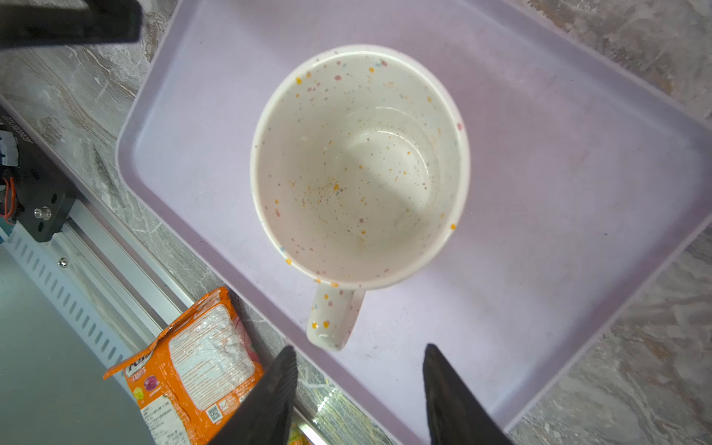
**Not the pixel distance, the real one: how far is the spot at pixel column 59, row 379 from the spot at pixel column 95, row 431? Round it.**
7 cm

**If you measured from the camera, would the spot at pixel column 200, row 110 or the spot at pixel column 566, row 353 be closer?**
the spot at pixel column 566, row 353

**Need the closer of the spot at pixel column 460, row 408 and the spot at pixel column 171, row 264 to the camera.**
the spot at pixel column 460, row 408

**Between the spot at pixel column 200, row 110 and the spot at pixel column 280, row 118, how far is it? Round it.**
16 cm

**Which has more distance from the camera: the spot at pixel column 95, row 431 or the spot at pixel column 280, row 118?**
the spot at pixel column 95, row 431

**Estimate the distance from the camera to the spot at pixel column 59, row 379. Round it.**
27 cm

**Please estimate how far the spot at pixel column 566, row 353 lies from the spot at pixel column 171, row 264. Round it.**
33 cm

